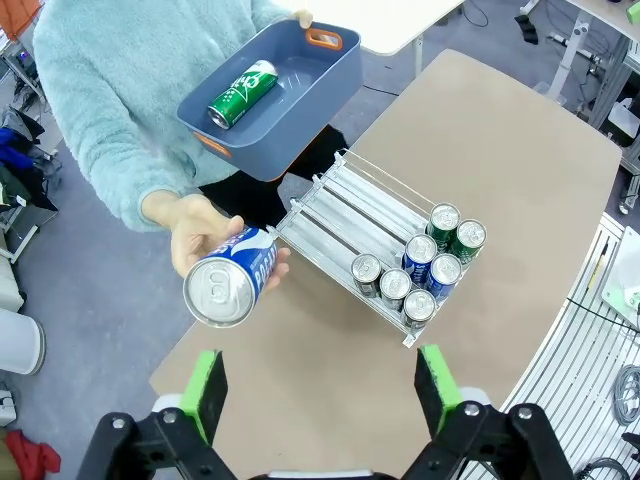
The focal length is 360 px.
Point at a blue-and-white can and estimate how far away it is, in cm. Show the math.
Position in the image: (421, 250)
Edges: (405, 253), (430, 263)
Apparent size = sqrt((430 - 405)**2 + (263 - 253)**2) = 27 px
Actual size ~ 4.4 cm
Depth = focal length * actual size / apparent size = 360 * 4.4 / 27 = 58.7 cm
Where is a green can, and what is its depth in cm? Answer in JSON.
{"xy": [227, 109], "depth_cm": 55.5}
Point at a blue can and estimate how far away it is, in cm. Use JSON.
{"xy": [445, 270], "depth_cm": 55.0}
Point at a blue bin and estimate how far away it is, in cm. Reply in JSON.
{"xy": [296, 114], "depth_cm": 50.4}
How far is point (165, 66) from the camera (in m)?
0.54
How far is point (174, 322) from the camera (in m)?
1.70
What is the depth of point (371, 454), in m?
0.59
